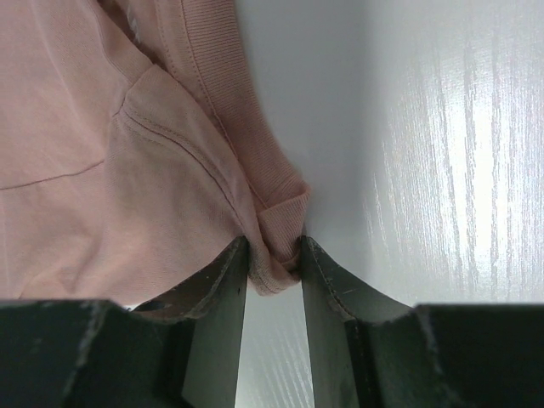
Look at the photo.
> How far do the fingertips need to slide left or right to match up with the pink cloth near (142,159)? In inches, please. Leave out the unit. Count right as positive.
-2.3
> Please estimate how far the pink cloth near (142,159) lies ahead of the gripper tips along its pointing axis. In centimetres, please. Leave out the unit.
2.9
